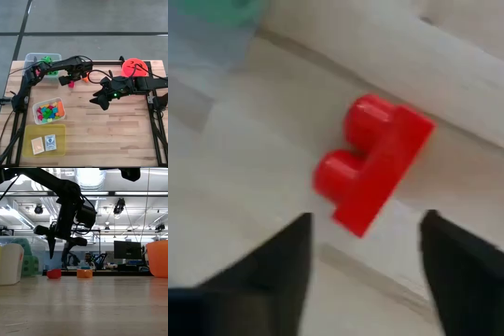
[request] Quick one: gripper-relative move to the red two-stud block at (371,164), all three components? Answer in a sentence.
[reply] Relative to the gripper's fingertips, the red two-stud block at (371,164) is positioned 0.5 cm right, 1.4 cm up and 2.5 cm forward.
